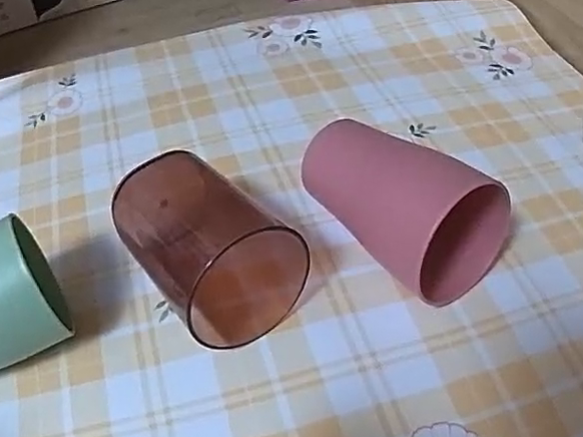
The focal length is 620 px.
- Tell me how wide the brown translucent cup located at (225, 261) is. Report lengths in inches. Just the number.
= 2.4
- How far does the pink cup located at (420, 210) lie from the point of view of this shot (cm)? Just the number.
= 27.9
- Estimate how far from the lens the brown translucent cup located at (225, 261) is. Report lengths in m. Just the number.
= 0.295
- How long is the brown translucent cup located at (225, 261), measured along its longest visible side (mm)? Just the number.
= 110
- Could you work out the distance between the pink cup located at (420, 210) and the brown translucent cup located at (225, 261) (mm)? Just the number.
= 96
